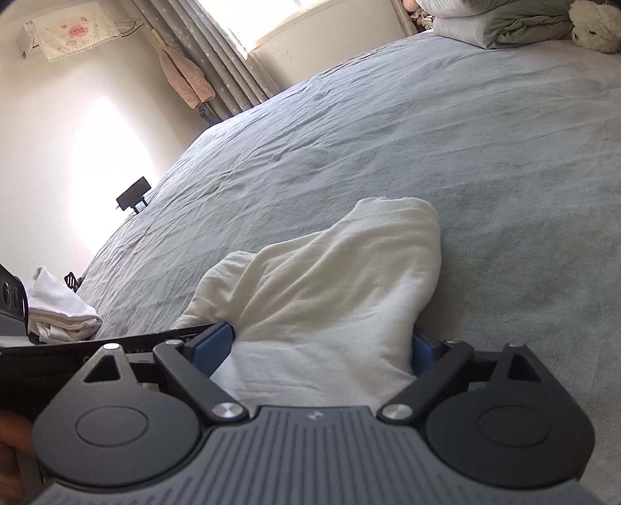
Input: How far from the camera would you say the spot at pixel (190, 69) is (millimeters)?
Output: 1975mm
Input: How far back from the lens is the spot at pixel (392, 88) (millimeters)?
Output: 461mm
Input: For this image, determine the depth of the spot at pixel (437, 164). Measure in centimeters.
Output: 22.6cm
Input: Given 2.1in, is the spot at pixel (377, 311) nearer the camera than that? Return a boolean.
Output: false
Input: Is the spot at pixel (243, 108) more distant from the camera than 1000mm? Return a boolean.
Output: true
